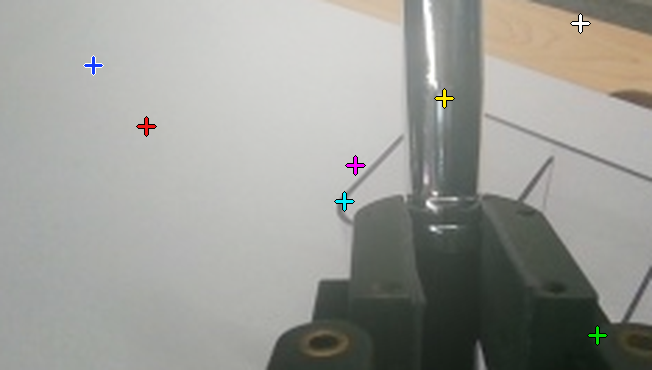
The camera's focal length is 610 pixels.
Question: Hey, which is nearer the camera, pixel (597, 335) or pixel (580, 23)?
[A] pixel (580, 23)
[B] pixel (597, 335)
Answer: B

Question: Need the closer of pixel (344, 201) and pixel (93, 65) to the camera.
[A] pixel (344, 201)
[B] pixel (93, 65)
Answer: A

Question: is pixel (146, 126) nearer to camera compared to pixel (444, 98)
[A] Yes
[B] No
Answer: B

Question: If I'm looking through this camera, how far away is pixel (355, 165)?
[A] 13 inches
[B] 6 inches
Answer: A

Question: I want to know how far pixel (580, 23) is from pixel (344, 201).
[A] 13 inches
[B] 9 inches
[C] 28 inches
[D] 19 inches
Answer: A

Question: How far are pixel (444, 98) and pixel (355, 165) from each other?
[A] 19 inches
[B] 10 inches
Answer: B

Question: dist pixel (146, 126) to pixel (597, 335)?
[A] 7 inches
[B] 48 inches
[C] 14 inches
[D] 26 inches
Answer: C

